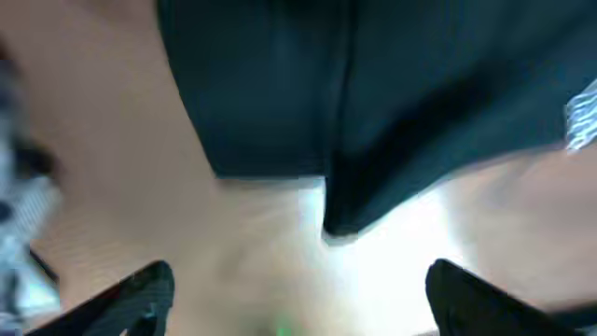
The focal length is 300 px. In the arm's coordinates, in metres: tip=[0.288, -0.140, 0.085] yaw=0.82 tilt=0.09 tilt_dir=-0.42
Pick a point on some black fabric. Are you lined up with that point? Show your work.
Black fabric: at (281, 85)
Going straight down, the gripper lands at: (295, 141)
Gap right in the picture ≈ -0.008 m
Gap up in the picture ≈ 0.034 m
Picture right, in the arm's axes = (cos(yaw), sin(yaw)) = (cos(0.82), sin(0.82)) = (0.682, 0.731)
Picture up, in the arm's axes = (-sin(yaw), cos(yaw)) = (-0.731, 0.682)
Move = gap right * picture right + gap up * picture up = -0.008 * (0.682, 0.731) + 0.034 * (-0.731, 0.682) = (-0.030, 0.017) m
Goal = tip + move = (0.288, -0.140) + (-0.030, 0.017) = (0.258, -0.123) m
Distance to move = sqrt((-0.030)^2 + 0.017^2) = 0.034 m
Lined up (within 0.02 m)? 0.034 >= 0.02, so no
